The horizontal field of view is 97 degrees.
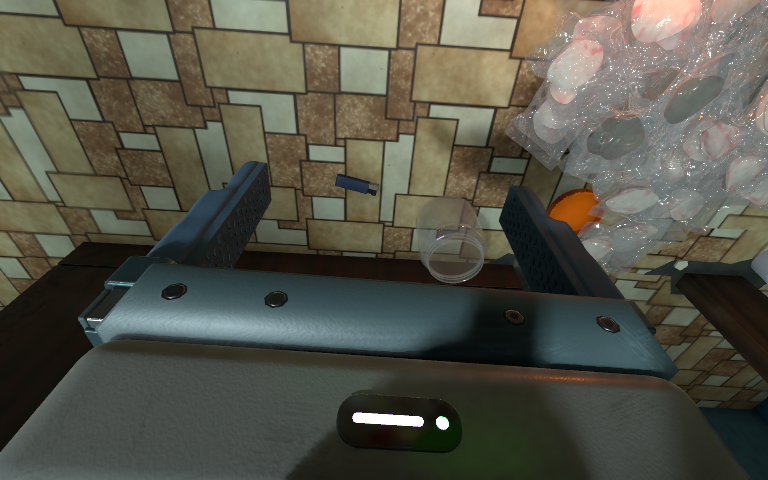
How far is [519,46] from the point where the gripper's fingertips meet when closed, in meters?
0.485

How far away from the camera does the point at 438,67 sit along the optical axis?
1.744 feet

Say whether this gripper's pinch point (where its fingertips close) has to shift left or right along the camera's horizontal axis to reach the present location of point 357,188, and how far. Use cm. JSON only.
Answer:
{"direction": "left", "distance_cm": 5.2}

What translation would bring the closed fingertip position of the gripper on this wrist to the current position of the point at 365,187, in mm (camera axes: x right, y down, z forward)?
(-37, -76, 482)

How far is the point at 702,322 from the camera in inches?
34.28

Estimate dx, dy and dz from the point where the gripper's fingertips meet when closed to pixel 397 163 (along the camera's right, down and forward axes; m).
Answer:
(0.023, -0.118, 0.465)

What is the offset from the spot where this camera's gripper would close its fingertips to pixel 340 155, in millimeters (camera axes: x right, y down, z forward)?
(-81, -130, 458)

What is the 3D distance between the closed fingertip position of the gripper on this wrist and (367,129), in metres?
0.461

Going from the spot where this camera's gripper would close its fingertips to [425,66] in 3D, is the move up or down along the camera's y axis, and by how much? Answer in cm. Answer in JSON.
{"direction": "up", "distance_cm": 24.7}

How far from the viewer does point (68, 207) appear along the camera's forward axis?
27.36 inches

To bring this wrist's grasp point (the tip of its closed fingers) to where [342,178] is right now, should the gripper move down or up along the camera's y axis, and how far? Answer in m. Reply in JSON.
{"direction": "up", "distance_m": 0.091}

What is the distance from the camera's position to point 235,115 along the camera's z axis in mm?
580

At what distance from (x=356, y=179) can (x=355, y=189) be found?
0.064 feet

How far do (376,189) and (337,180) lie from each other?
0.245ft

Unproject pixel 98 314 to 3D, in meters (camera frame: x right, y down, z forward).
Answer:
(-0.064, 0.017, 0.076)

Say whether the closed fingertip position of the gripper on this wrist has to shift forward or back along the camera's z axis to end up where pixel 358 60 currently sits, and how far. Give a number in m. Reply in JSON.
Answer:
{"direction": "forward", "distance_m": 0.365}

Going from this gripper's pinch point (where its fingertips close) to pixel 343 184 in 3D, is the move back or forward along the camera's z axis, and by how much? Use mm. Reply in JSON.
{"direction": "forward", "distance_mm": 479}

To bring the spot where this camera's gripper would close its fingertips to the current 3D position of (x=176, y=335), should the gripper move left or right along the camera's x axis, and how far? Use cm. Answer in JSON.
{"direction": "left", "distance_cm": 4.0}

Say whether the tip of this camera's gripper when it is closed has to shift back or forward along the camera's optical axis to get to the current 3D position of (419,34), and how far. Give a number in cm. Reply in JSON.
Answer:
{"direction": "forward", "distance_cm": 34.3}

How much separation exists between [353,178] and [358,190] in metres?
0.025
